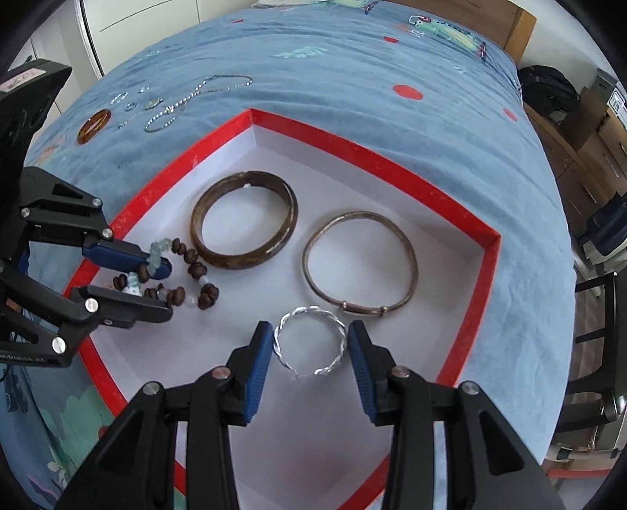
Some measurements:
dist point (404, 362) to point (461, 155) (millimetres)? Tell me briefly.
The direct distance between point (404, 362) and point (461, 155) works out to 207 mm.

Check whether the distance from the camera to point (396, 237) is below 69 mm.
no

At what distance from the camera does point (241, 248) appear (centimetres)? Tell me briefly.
Looking through the camera, point (241, 248) is about 14.6 cm away.

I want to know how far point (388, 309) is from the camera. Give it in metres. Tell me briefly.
The range from the camera to point (388, 309) is 0.130 m.

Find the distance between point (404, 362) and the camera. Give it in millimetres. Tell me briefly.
Point (404, 362) is at a depth of 119 mm.

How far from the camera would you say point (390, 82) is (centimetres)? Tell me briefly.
In this image, the depth of point (390, 82) is roughly 25.9 cm.

